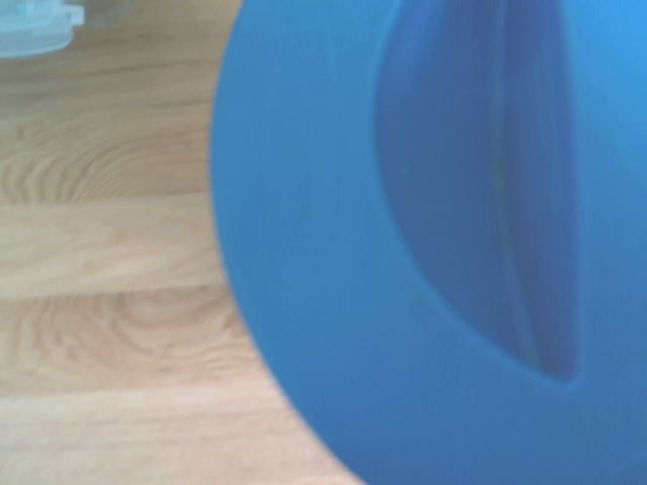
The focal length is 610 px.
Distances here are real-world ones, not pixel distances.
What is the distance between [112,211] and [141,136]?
0.045 meters

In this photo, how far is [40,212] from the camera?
0.337 meters

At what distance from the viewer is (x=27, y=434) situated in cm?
31.8

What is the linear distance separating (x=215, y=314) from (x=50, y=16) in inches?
6.77

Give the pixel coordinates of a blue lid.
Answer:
(404, 253)

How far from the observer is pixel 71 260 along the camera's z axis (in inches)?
13.13

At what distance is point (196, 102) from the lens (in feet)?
1.147

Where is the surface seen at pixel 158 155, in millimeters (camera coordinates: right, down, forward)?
(-93, -46, 344)

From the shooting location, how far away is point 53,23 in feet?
1.007

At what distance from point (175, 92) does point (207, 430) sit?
0.187 m

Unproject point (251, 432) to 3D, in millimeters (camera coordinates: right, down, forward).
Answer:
(-38, 102, 321)

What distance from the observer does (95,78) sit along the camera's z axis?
1.150 feet

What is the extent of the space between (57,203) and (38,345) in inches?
3.01

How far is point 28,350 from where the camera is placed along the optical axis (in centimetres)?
32.5

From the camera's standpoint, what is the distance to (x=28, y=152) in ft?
1.124
